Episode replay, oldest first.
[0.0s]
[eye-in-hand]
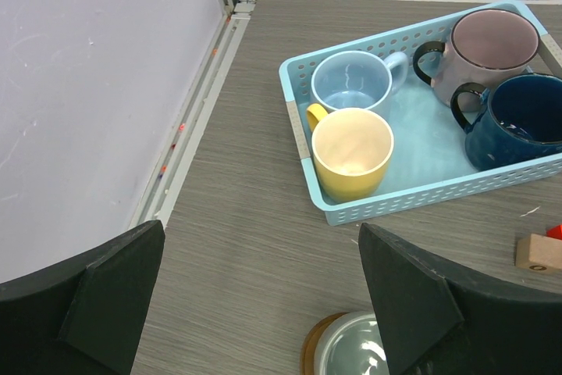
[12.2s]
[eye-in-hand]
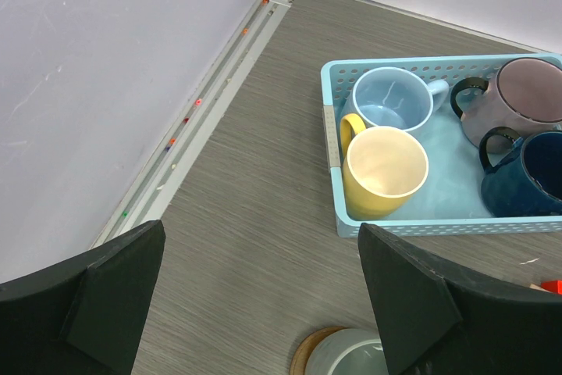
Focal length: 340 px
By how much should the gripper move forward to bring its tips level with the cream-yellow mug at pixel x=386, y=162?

159 mm

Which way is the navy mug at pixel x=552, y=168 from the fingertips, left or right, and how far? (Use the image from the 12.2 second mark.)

right: 336 mm

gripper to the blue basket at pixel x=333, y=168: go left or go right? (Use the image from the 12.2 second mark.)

right

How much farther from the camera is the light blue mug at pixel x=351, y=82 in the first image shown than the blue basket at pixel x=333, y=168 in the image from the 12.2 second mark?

77 mm

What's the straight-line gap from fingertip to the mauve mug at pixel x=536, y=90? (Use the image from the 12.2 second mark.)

410 mm

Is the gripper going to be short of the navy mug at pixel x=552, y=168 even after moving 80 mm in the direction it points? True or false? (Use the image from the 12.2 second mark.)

true

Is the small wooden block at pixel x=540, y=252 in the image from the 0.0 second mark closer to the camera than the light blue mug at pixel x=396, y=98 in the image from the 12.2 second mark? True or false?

true

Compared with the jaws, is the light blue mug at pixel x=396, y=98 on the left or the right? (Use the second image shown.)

right

